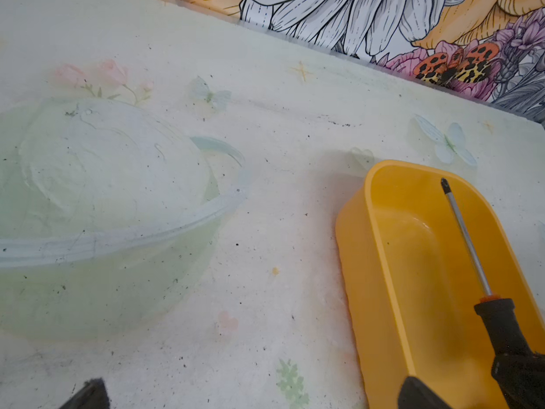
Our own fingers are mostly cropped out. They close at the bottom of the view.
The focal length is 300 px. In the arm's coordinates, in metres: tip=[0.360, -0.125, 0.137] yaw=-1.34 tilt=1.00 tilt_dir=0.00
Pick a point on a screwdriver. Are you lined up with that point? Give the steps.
Screwdriver: at (496, 310)
Spot straight below the gripper: (190, 401)
Error right in the image ≈ 0.206 m
Error up in the image ≈ 0.053 m
Image right, in the arm's axes = (cos(yaw), sin(yaw)) = (cos(-1.34), sin(-1.34)) = (0.229, -0.973)
Image up, in the arm's axes = (-sin(yaw), cos(yaw)) = (0.973, 0.229)
Move = error right × image right + error up × image up = 0.206 × (0.229, -0.973) + 0.053 × (0.973, 0.229) = (0.099, -0.188) m
New position = tip + move = (0.360, -0.125) + (0.099, -0.188) = (0.459, -0.313) m
Distance to move = √(0.099² + (-0.188)²) = 0.212 m
Lined up (within 0.02 m)? 0.212 ≥ 0.02, so no
